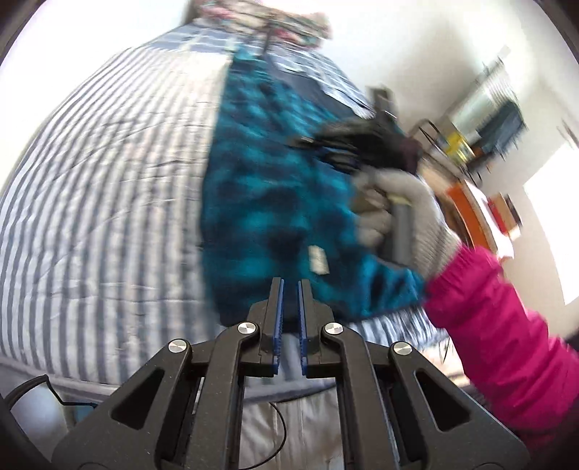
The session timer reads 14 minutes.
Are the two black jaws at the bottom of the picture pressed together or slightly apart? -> They are slightly apart, with a narrow gap between them.
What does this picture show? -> A dark teal piece of clothing lies on a striped padded board while a gloved hand holds a black device over it and black gripper jaws reach in from below.
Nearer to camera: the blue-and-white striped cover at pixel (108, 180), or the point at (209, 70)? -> blue-and-white striped cover at pixel (108, 180)
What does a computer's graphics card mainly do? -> It processes and produces the images that are shown on the screen.
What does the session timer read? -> 14 minutes
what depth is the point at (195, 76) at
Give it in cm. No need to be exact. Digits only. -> 37
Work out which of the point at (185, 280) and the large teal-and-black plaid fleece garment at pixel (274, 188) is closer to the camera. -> point at (185, 280)
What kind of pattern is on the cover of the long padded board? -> It has wavy blue and white stripes running along its length.
